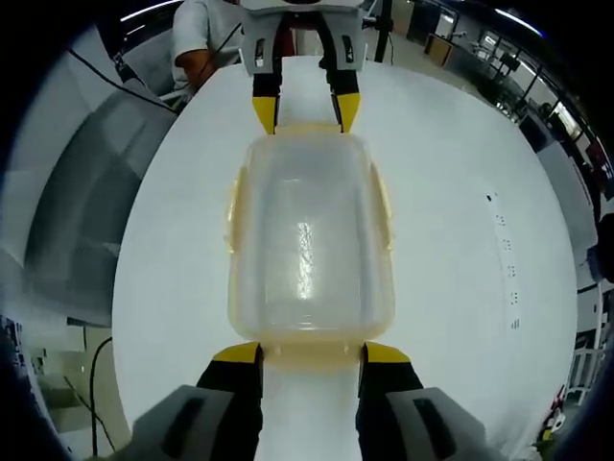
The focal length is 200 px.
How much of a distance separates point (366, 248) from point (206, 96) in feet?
1.557

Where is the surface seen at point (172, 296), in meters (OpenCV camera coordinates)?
(-0.158, 0.058, 0.191)

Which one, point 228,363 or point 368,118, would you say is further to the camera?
point 368,118

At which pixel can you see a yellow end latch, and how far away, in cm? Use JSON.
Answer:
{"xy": [312, 355], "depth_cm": 10.7}

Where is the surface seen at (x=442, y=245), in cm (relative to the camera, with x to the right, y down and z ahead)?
(16.3, -0.2, 20.7)

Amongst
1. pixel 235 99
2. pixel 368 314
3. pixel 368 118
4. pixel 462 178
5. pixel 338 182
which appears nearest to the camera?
pixel 368 314

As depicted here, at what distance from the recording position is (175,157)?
0.260 meters

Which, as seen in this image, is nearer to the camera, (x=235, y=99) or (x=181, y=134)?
(x=181, y=134)

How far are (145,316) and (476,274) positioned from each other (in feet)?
1.397

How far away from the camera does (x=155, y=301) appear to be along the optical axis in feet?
0.616

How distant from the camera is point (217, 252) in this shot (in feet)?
0.681

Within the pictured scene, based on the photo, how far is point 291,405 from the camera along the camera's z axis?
155 millimetres

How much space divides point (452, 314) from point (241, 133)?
38.2cm

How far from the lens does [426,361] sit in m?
0.165

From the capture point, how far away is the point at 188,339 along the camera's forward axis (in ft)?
0.576

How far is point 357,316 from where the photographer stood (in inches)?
6.73

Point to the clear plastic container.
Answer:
(309, 240)

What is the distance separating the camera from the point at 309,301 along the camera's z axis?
180 mm

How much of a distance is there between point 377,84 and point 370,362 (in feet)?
1.665
